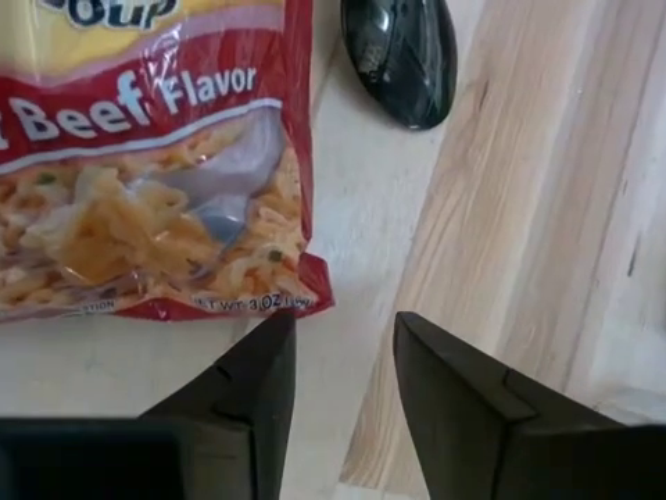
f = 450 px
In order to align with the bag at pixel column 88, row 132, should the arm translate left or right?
left
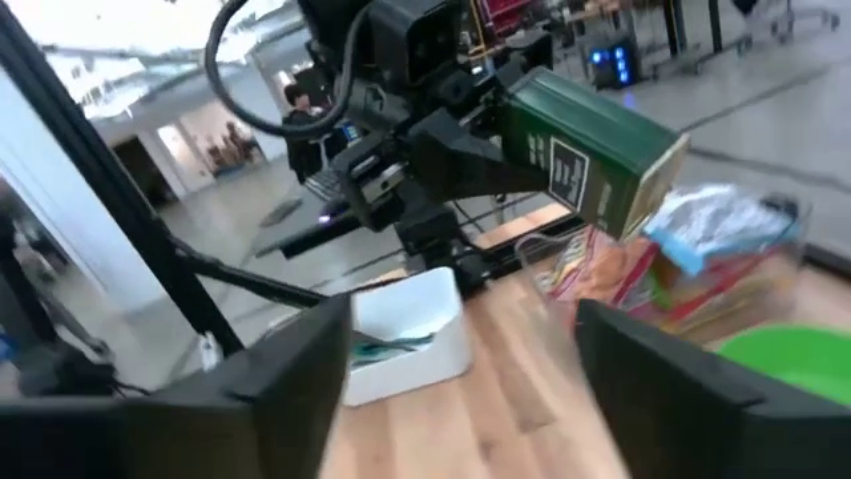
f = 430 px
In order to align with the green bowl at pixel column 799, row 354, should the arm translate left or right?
right
